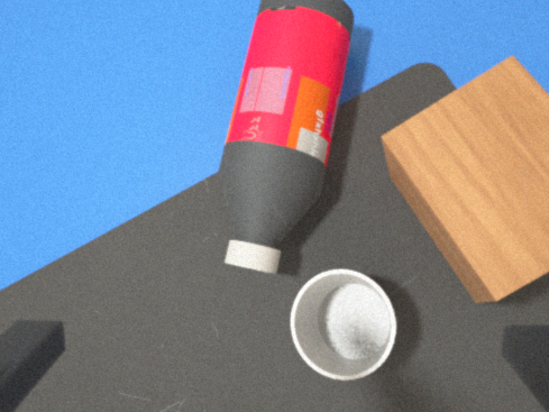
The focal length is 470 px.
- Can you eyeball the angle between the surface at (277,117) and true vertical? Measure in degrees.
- 76°
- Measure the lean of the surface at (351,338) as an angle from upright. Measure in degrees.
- 90°
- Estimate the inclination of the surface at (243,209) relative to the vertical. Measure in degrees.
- 58°
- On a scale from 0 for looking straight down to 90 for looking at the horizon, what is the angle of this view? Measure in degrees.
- 20°
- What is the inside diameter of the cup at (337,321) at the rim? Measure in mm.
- 48 mm
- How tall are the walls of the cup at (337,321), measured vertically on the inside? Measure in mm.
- 44 mm
